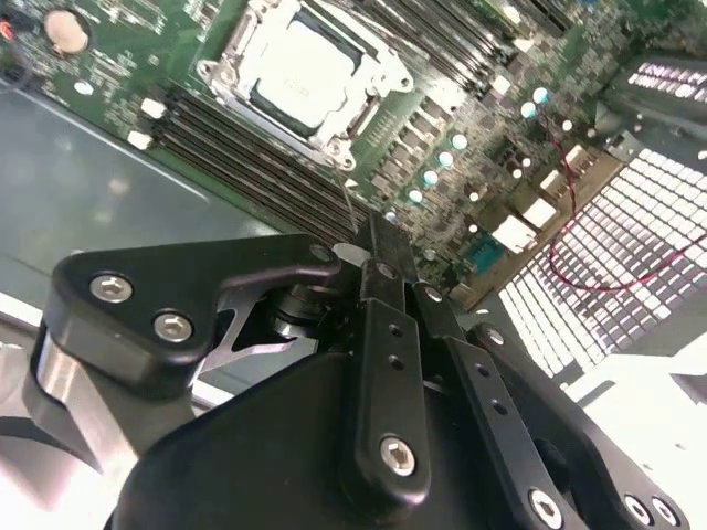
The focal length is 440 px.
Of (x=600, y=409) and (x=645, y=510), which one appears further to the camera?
(x=600, y=409)

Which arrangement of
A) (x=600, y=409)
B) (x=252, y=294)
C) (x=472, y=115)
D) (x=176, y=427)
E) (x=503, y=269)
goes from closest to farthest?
1. (x=176, y=427)
2. (x=252, y=294)
3. (x=600, y=409)
4. (x=472, y=115)
5. (x=503, y=269)

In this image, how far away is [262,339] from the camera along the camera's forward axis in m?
0.11

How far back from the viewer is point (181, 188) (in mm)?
265

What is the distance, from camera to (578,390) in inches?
7.03

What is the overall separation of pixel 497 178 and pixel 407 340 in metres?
0.21

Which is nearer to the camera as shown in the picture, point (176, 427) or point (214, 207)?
point (176, 427)

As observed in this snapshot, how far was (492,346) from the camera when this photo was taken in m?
0.11

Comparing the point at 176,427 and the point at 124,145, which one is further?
the point at 124,145

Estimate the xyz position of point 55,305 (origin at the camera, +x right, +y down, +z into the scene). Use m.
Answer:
(-0.047, 0.007, 0.068)

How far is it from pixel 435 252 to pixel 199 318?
241mm

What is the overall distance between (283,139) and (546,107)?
0.15 meters

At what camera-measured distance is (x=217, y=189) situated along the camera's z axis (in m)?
0.27

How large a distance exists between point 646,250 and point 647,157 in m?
0.06

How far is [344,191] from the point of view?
275mm

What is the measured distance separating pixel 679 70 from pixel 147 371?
0.835 feet

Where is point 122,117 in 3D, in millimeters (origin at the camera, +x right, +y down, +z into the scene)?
(-134, -84, 252)

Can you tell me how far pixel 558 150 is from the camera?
0.856ft

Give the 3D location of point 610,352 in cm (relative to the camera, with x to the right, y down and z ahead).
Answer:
(11.1, 3.9, 18.7)

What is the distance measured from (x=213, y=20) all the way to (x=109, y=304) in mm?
210

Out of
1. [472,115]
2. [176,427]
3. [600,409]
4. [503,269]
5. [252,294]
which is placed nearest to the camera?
[176,427]

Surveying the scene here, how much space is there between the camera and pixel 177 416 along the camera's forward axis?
0.228 feet

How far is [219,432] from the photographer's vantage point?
0.06m
